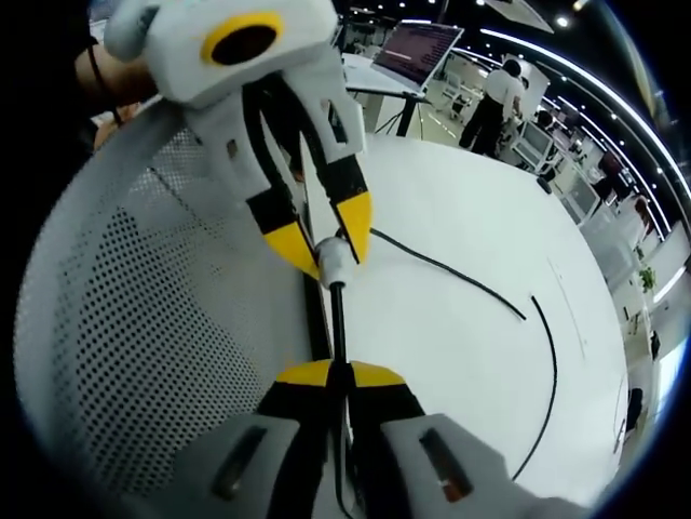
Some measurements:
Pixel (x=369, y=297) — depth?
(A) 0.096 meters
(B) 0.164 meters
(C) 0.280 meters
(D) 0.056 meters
C
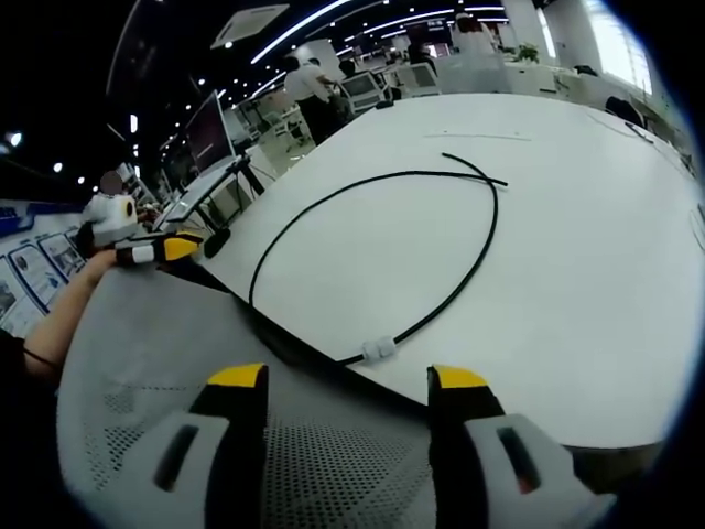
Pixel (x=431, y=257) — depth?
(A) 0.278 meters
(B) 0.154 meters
A
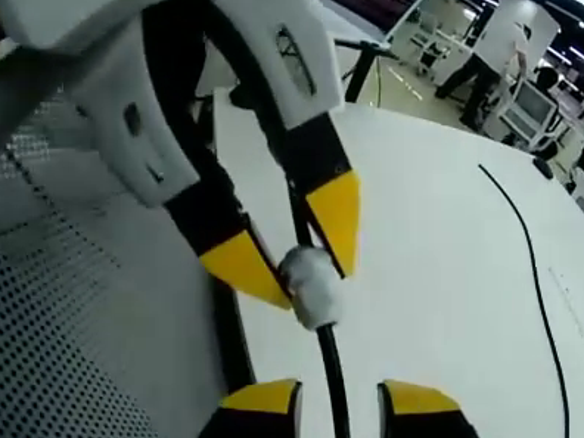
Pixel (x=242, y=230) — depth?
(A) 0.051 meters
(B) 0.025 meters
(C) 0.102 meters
C
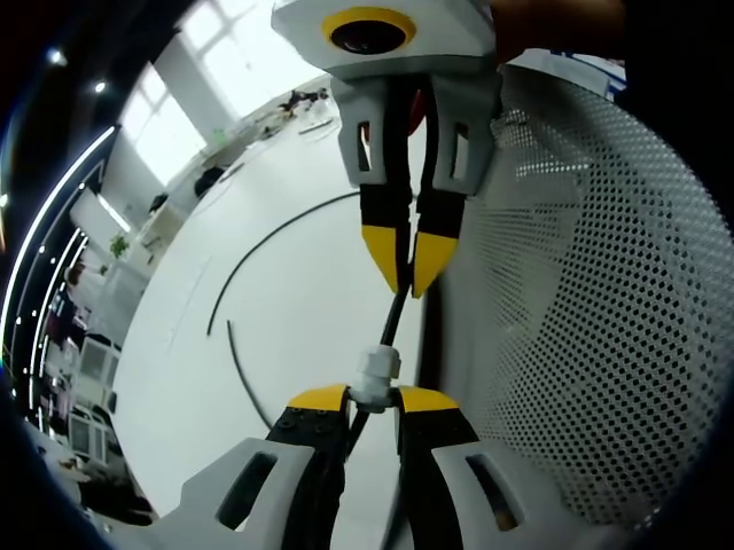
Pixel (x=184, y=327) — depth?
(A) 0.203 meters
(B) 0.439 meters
B
